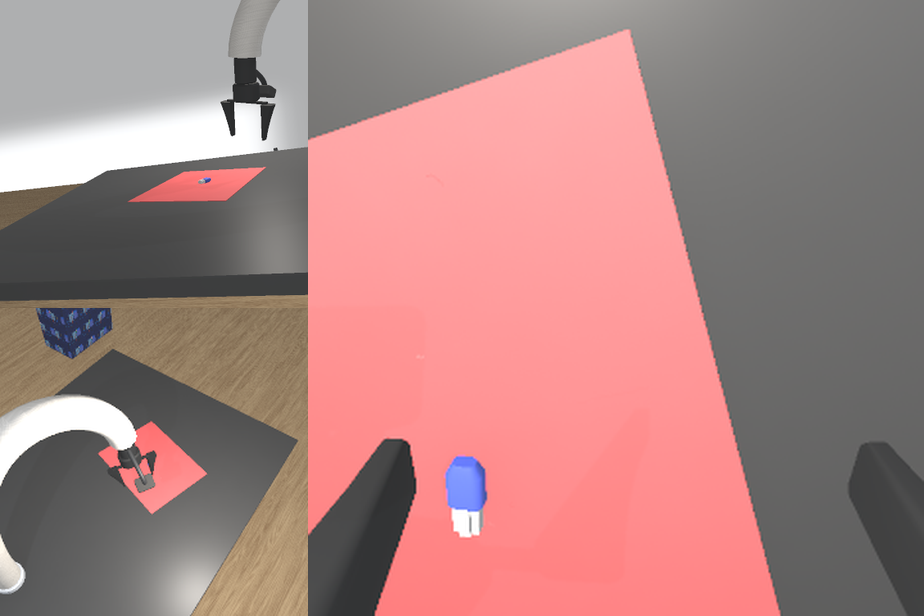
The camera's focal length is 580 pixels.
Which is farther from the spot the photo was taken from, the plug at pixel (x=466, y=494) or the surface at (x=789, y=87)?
The plug at pixel (x=466, y=494) is the farther one.
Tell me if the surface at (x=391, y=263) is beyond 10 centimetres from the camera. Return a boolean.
True
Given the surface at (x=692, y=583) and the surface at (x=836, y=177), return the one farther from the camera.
The surface at (x=692, y=583), by depth.
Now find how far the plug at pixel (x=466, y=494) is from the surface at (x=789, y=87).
Looks like 19.7 centimetres.
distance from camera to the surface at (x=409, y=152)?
Roughly 20.0 centimetres from the viewpoint.
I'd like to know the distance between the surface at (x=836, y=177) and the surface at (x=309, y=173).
That's roughly 18.1 centimetres.
